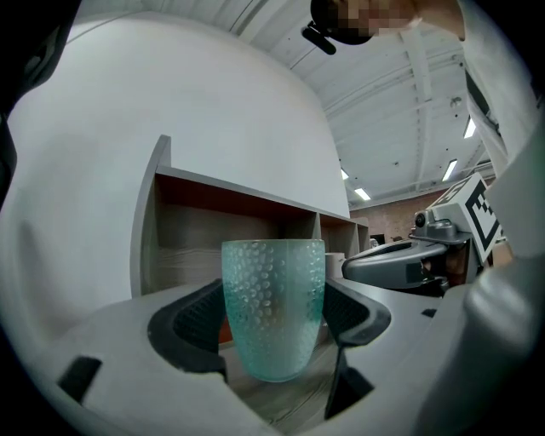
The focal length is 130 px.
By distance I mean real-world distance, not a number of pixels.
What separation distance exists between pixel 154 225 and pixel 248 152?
319mm

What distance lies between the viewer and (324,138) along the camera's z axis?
81.7 centimetres

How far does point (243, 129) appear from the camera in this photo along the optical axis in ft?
1.20

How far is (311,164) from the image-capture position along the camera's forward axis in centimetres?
59.6

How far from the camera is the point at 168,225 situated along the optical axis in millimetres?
205

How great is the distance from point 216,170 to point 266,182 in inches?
5.96

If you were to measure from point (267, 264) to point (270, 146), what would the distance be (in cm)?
45.4

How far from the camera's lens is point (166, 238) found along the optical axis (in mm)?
199

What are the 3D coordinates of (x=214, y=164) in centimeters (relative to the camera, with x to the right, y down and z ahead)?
(-14.6, -13.1, 29.0)

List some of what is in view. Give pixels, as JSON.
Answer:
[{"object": "teal dimpled glass cup", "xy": [273, 307]}]

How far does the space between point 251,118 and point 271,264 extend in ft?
1.67

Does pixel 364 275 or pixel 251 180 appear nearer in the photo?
pixel 364 275

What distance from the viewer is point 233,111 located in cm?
35.3

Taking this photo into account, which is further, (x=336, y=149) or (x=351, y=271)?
(x=336, y=149)

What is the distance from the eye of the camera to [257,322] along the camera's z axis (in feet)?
0.26

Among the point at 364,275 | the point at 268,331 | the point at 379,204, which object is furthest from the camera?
the point at 379,204

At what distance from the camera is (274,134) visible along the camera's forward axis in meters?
0.46

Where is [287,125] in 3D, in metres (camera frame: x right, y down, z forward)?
(0.068, -0.438, 0.535)
